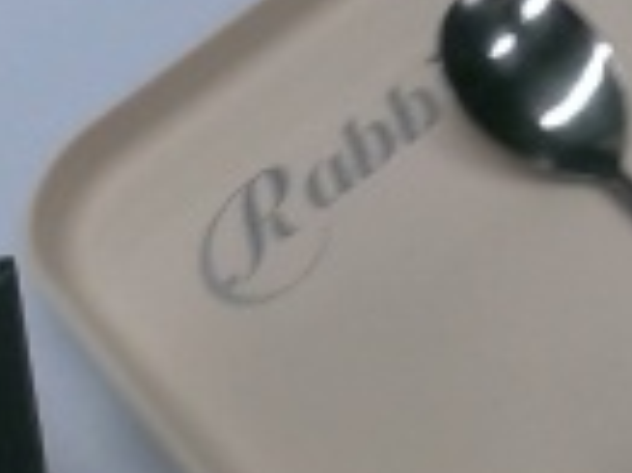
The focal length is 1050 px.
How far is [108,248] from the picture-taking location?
245 mm

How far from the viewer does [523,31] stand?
234mm

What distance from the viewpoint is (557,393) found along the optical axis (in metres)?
0.193

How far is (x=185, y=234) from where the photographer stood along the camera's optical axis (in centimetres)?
24.1

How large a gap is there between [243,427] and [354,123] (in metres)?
0.080

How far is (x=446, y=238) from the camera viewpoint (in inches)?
8.70

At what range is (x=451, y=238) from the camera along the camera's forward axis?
22.1cm

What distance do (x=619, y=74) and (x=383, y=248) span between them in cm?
6.6

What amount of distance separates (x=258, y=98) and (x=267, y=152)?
0.018m

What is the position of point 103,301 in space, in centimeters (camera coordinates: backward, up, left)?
(-23.6, -1.5, 4.7)

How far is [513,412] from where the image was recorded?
0.193m

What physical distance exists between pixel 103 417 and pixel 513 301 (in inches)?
3.49

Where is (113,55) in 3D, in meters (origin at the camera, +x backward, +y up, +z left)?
(-0.291, 0.048, 0.054)

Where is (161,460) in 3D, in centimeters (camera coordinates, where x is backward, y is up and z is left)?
(-21.0, -4.5, 3.1)

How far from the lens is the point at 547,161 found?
223 millimetres

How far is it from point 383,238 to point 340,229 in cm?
1.0

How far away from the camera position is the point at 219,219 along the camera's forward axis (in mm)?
241

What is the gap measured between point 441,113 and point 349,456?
0.282 ft
